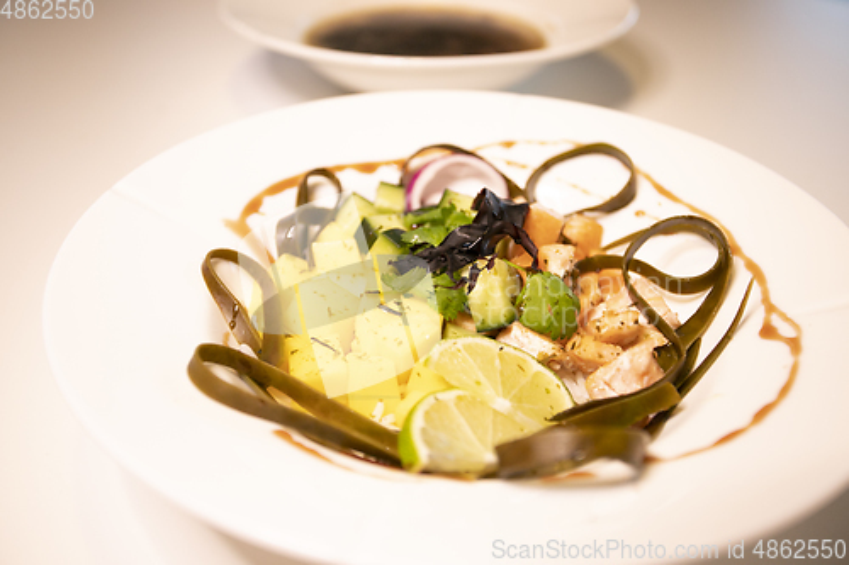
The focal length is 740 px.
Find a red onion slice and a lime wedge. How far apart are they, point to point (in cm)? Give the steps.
Red onion slice: pixel (454, 180), depth ≈ 32.0 cm
Lime wedge: pixel (501, 380), depth ≈ 23.4 cm
Gap across the image ≈ 7.6 cm
Depth gap = 32.0 - 23.4 = 8.6 cm
Distance = √(gap across the image² + depth gap²) = √(7.6² + 8.6²) = 11.5 cm
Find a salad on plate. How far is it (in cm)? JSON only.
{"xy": [464, 321], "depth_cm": 27.0}
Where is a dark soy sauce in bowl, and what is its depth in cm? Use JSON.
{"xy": [425, 33], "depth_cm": 44.4}
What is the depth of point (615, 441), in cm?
19.3
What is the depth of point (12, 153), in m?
0.391
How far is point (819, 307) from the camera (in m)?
0.241
